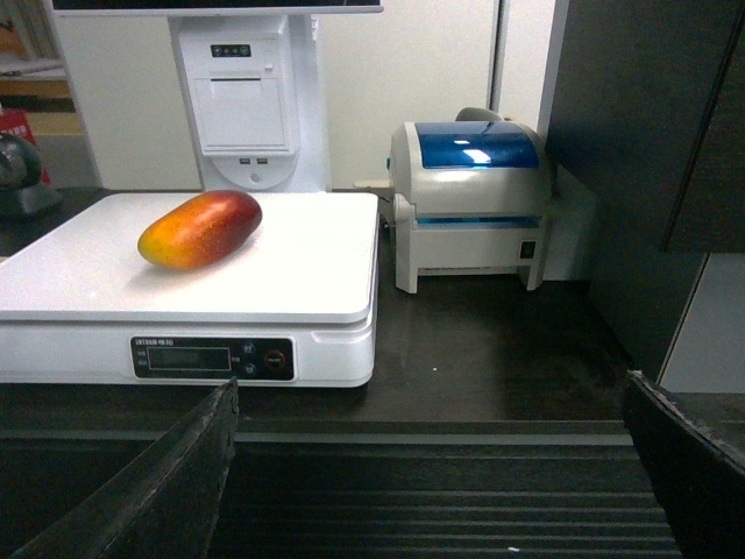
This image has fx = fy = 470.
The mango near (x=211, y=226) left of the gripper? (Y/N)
Y
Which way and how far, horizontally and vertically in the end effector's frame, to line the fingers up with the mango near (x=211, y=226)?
left: 161 millimetres, down: 87 millimetres
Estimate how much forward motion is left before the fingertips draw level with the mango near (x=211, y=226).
302 millimetres
